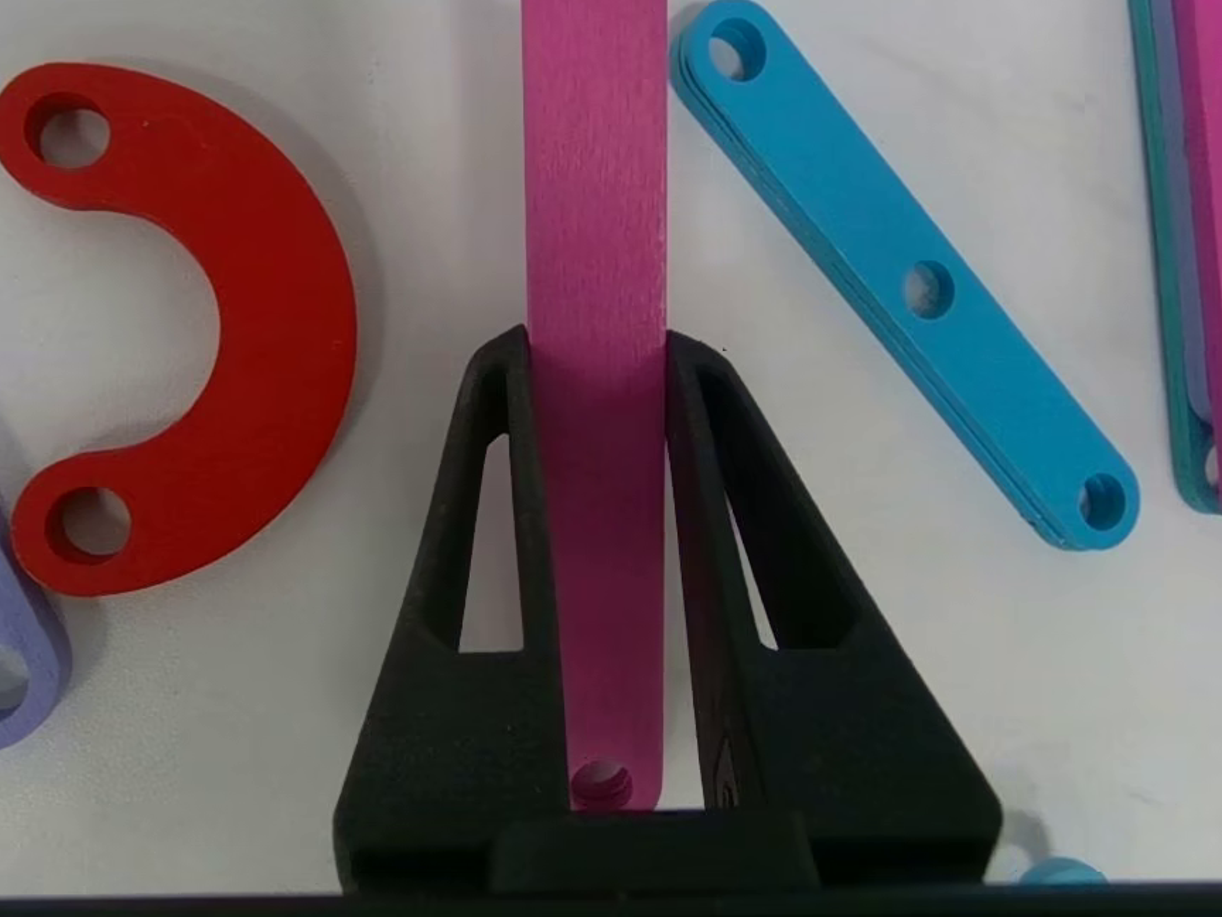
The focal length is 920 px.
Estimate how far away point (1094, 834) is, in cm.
16.4
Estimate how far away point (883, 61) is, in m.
0.162
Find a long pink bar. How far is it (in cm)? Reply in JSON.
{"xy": [597, 166], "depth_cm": 11.6}
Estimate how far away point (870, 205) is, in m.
0.151
